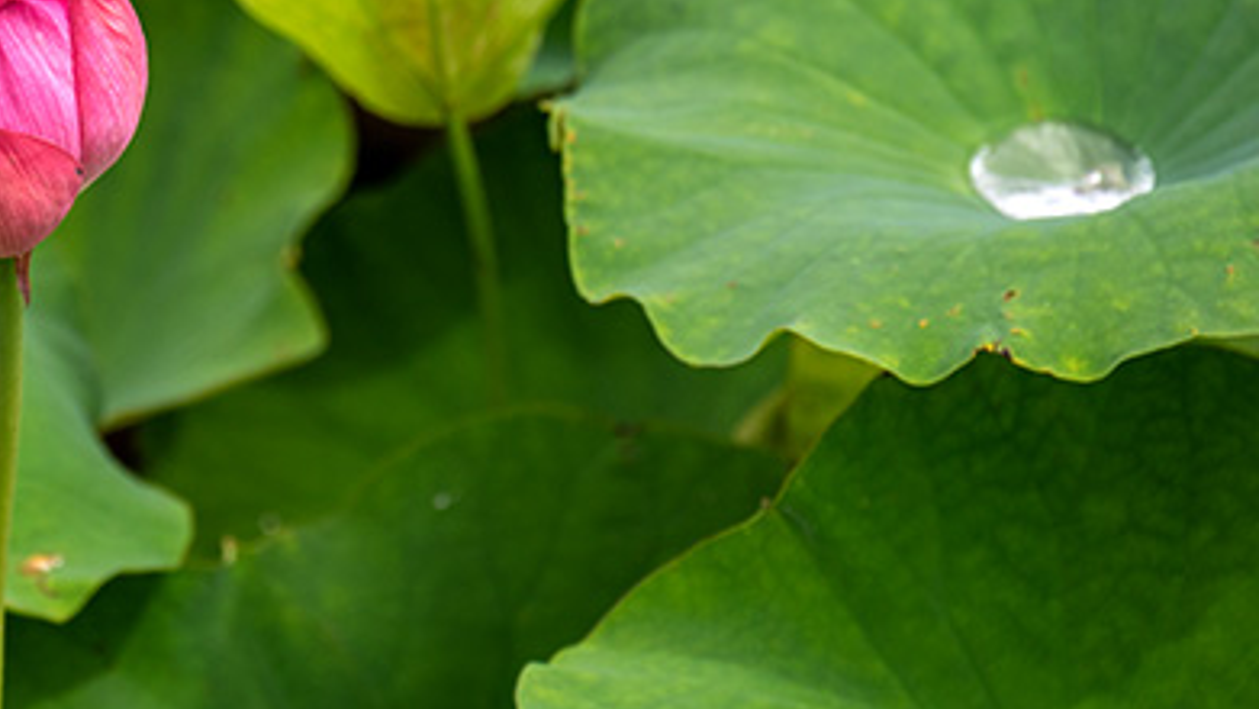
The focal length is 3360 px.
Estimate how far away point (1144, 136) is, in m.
1.06
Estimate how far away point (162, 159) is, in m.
1.36
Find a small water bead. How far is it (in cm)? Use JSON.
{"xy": [1060, 172], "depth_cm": 106.4}
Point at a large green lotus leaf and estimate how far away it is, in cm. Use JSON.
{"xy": [429, 349], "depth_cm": 135.0}
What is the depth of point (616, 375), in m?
1.31
